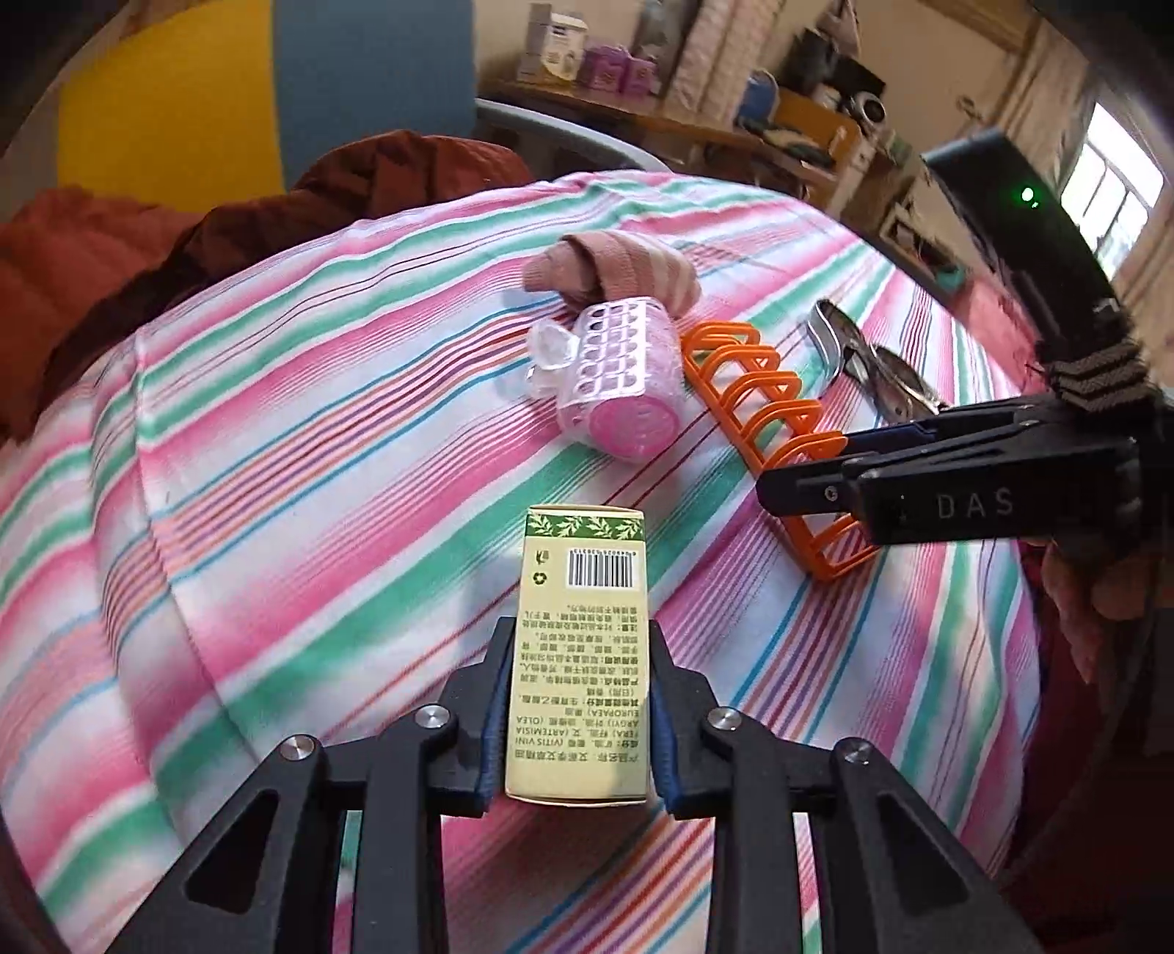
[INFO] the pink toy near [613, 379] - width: 5.7 centimeters.
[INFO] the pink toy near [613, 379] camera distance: 14.6 centimeters.
